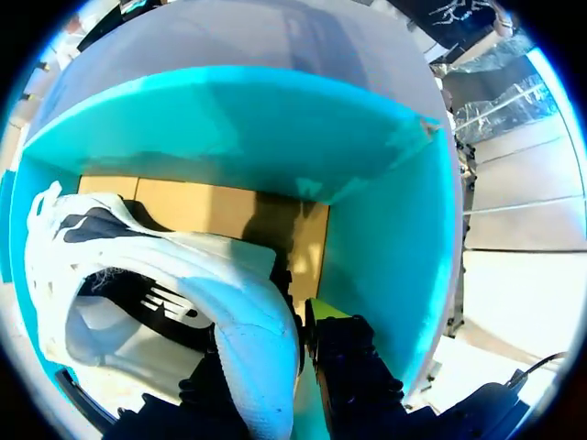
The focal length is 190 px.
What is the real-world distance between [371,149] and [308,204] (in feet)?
0.368

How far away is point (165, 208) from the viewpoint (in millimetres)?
167

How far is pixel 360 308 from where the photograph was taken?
0.320 feet

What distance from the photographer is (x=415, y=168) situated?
65mm

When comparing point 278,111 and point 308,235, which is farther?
point 308,235

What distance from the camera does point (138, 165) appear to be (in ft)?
0.407

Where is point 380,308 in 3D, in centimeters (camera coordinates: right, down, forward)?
(4.2, 4.0, 7.9)

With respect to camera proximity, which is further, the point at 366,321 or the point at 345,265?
the point at 345,265

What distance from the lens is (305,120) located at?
0.064 metres

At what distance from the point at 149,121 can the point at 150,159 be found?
6.4cm

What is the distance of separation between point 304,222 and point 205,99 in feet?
0.467

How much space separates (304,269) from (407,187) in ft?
0.424

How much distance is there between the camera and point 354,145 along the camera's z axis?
0.245ft

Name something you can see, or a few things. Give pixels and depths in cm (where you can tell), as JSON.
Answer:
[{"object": "white shoe", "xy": [183, 274]}, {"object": "brown cardboard floor", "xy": [212, 212], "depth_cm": 17.3}]

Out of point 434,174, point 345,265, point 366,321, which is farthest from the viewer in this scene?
point 345,265

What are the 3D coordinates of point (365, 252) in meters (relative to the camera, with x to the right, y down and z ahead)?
(0.042, 0.016, 0.105)

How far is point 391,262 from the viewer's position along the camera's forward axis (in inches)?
3.09

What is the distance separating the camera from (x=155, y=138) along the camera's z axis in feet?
0.266
